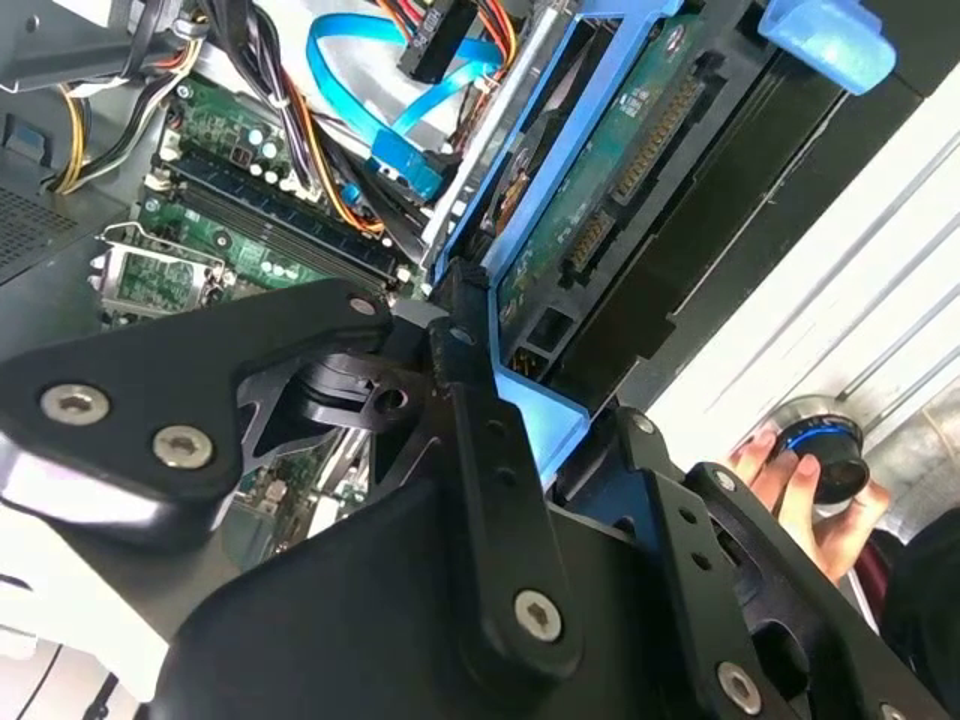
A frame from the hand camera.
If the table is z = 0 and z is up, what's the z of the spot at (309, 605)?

321 mm

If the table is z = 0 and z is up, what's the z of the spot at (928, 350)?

0 mm

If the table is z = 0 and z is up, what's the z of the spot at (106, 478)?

316 mm

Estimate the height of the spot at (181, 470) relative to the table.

312 mm

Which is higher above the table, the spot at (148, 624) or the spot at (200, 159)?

the spot at (148, 624)

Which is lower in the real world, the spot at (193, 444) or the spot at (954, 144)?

the spot at (954, 144)

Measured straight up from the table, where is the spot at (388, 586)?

316 mm

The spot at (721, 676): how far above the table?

321 mm

